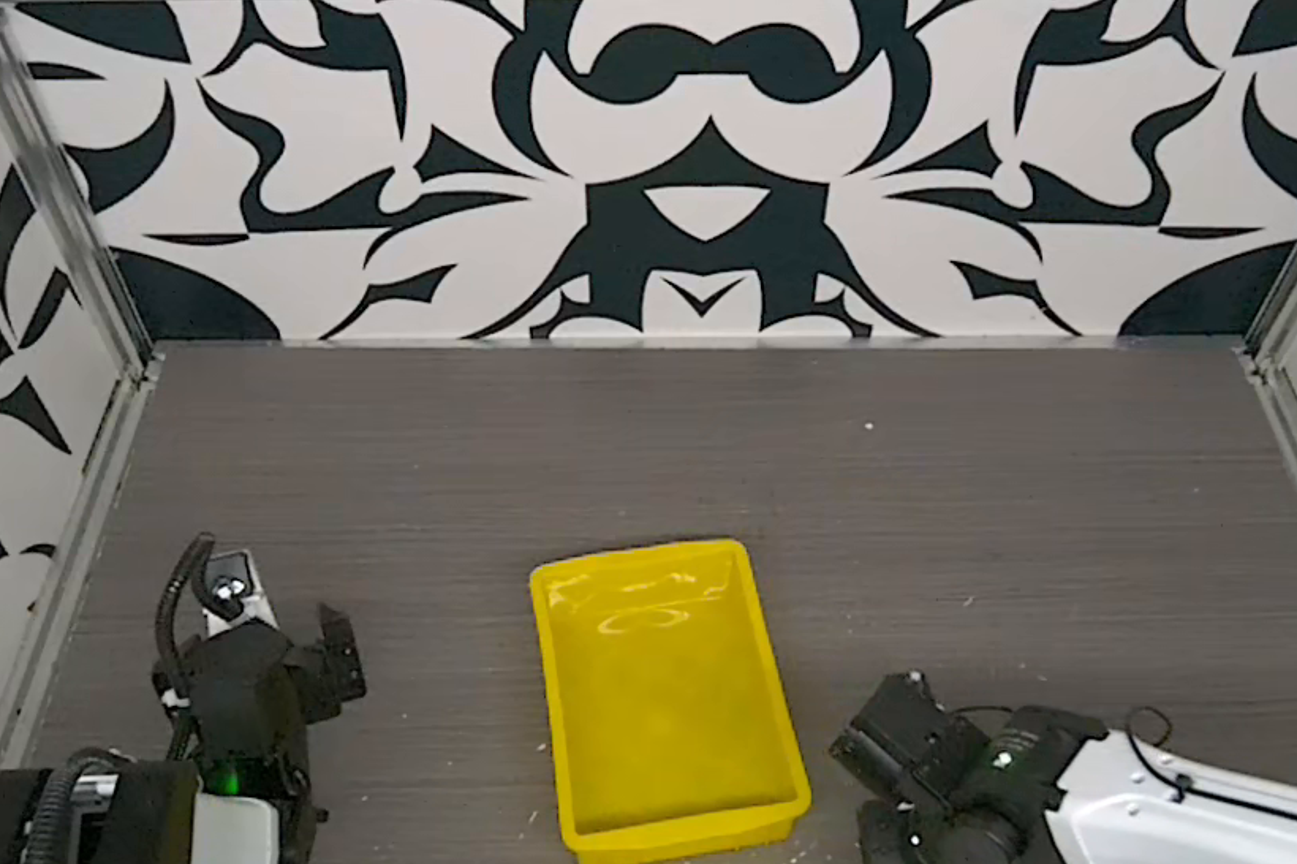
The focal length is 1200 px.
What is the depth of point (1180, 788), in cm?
55.9
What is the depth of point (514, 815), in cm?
92.2
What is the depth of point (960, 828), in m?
0.62
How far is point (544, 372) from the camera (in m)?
1.27
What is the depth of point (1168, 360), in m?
1.24
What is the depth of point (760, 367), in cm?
128.0
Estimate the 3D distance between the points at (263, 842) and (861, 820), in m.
0.37
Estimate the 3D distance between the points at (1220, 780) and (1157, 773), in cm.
2.9
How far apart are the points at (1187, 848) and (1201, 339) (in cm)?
86.9
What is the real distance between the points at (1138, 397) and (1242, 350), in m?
0.13
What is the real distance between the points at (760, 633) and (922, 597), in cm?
18.7
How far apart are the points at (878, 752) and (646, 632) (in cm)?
35.5
